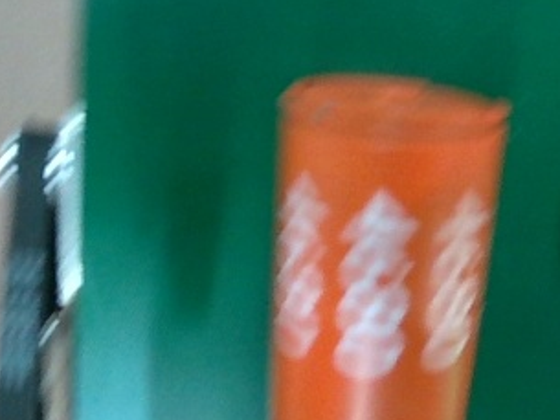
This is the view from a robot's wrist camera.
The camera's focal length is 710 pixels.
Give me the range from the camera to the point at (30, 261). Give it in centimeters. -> It's about 20.5 centimeters away.
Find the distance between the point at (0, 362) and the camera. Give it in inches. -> I'd say 8.2 inches.
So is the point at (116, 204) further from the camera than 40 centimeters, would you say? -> No.
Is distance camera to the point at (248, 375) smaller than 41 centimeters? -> Yes.
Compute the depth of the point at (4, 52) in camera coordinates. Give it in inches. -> The camera is 9.1 inches from the point at (4, 52).
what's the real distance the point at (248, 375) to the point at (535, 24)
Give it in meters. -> Roughly 0.111 meters in a straight line.
